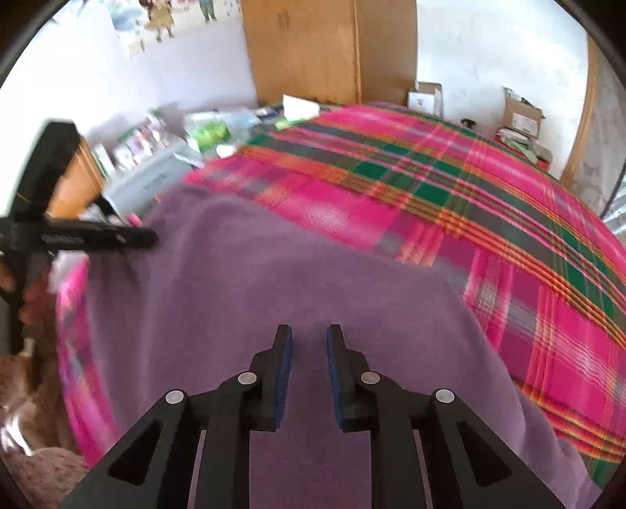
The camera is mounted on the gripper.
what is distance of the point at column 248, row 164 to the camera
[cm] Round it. I'd say 30 cm.
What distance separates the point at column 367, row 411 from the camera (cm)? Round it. About 7 cm.
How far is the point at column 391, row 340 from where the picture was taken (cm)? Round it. Roughly 12 cm.
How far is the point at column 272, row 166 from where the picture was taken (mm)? Roughly 284 mm from the viewpoint.
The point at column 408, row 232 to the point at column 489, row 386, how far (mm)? It's about 139 mm.
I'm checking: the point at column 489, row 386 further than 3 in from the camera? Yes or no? yes
